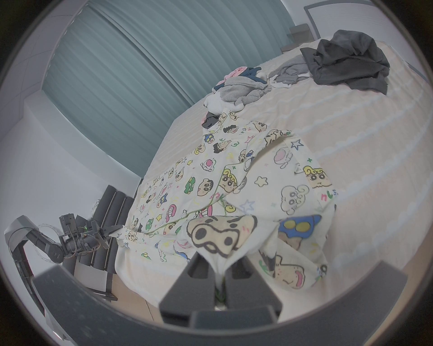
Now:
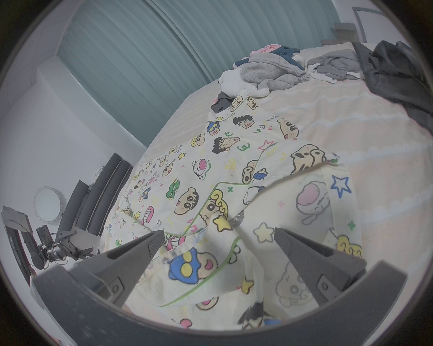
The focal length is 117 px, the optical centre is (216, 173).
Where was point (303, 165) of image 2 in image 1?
[270, 139]
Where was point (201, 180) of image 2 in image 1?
[212, 172]
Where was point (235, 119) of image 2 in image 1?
[224, 129]
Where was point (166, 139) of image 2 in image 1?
[167, 158]
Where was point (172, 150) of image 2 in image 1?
[178, 162]
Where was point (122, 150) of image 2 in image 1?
[116, 182]
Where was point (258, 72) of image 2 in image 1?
[233, 93]
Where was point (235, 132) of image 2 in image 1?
[227, 137]
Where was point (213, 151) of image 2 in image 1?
[214, 152]
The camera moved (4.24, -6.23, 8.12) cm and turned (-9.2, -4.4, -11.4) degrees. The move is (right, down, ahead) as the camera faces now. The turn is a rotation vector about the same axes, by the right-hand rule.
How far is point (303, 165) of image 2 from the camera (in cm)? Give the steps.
Same point in image 1: (270, 139)
Lens distortion: too large to triangulate
Depth by eye ≈ 10.3 cm
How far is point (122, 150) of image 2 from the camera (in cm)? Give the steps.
Same point in image 1: (116, 182)
Lens distortion: too large to triangulate
Depth by eye ≈ 160.6 cm
